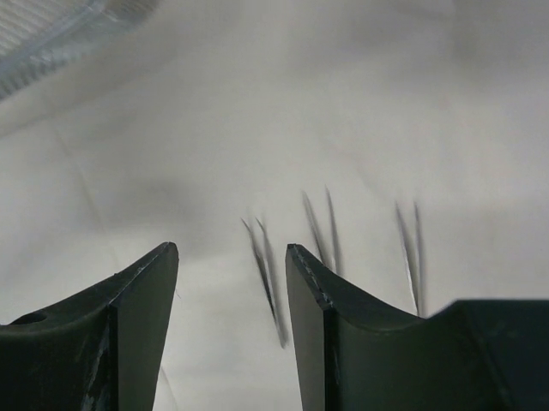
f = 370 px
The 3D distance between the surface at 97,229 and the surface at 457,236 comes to 11.5 inches.
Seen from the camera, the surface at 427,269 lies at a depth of 10.6 inches.
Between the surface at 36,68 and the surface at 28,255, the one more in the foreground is the surface at 36,68.
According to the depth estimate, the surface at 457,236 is 10.1 inches from the camera.
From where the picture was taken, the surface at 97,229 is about 12.9 inches away.
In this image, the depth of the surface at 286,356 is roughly 12.7 inches.
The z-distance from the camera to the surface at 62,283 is 14.3 inches.
